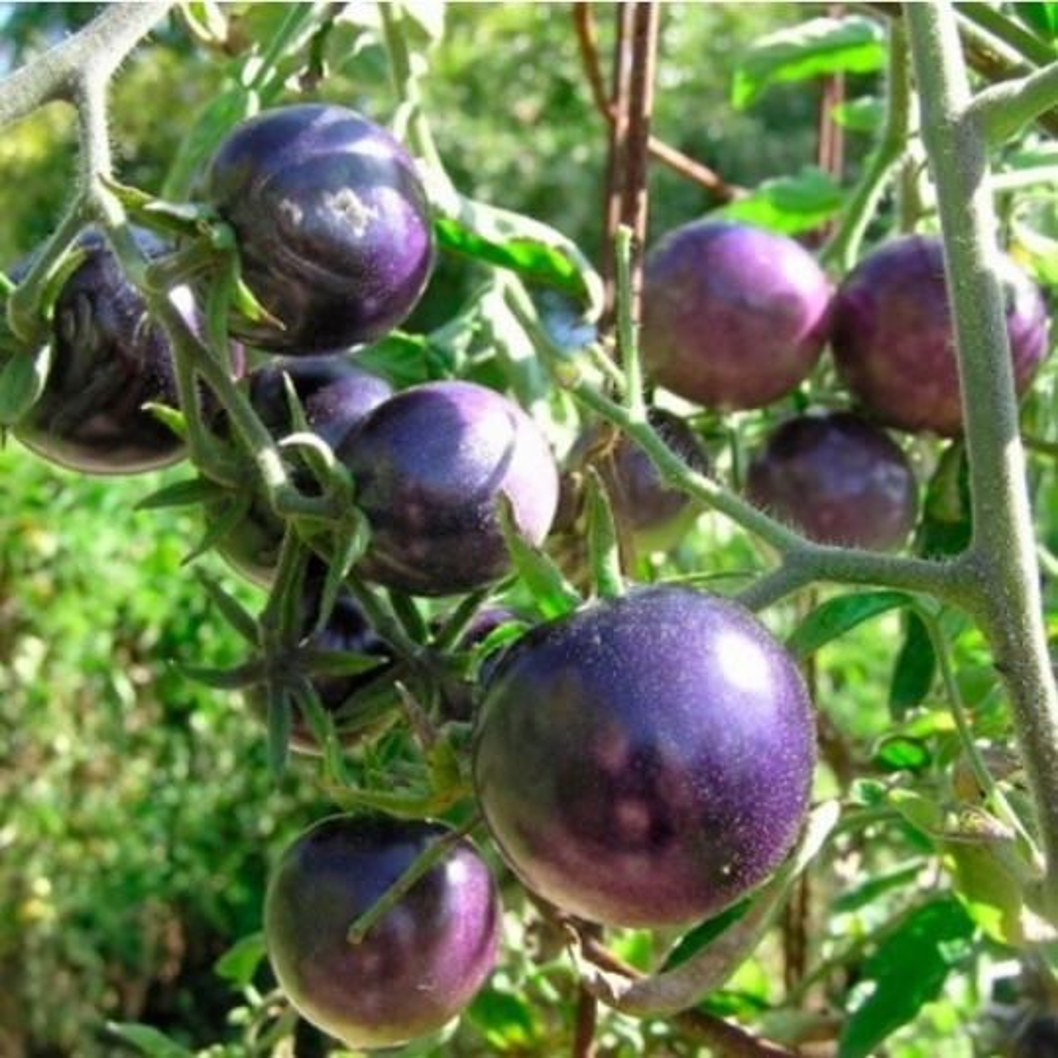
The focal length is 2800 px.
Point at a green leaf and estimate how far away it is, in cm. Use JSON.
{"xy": [514, 246], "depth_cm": 41.4}
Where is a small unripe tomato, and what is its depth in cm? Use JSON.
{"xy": [321, 227], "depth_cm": 35.9}
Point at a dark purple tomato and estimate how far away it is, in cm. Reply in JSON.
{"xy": [646, 758], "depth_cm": 30.0}
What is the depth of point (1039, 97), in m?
0.326
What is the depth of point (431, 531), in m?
0.359
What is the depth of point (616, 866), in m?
0.302
